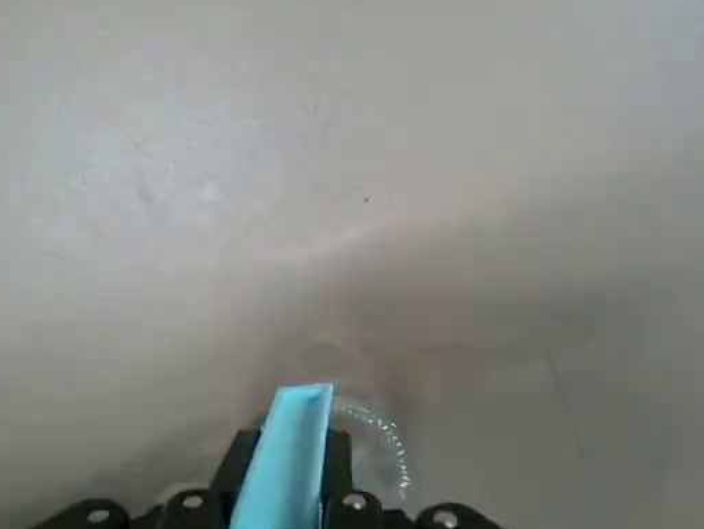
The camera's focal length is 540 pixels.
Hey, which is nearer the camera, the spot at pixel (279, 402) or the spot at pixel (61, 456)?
spot at pixel (279, 402)
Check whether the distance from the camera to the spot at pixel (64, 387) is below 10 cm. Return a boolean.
False
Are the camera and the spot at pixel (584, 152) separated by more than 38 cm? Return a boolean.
False
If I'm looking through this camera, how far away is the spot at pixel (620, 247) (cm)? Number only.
26.3
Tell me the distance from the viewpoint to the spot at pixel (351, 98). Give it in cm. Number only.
25.9
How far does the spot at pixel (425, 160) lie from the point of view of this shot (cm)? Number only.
26.0
